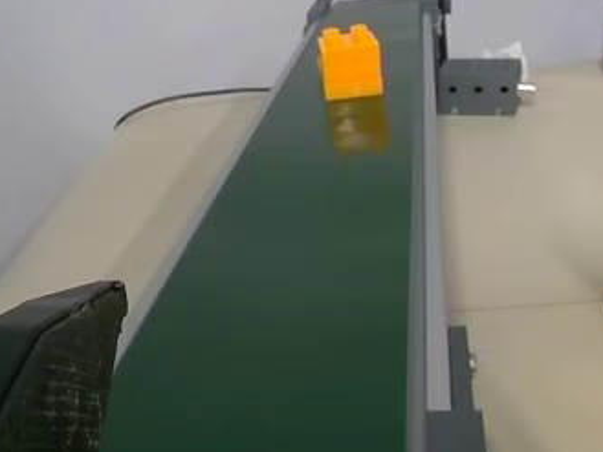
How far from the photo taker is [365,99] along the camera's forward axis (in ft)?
1.316

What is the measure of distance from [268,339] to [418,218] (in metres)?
0.084

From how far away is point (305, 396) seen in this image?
179 millimetres

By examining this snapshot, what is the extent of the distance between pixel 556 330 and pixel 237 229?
146 millimetres

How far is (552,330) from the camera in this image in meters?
0.311

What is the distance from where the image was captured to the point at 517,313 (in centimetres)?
32.5

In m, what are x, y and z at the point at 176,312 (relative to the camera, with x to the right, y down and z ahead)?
(-0.038, 0.026, 0.220)

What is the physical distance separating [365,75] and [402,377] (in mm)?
257

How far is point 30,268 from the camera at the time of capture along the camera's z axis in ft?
1.427

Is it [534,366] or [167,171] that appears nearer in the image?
[534,366]

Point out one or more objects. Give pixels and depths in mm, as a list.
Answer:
- small yellow-orange studded plastic block (349, 59): 405 mm
- long dark green conveyor belt (266, 352): 197 mm

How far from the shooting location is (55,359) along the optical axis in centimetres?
7.9

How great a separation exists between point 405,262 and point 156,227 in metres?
0.259

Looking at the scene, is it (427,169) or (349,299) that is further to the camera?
(427,169)

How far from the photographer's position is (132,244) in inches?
17.38

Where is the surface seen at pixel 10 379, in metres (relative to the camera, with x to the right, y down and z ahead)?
(-0.028, 0.015, 0.069)

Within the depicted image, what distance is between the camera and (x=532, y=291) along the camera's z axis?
34.1 cm

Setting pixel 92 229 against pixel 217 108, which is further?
pixel 217 108
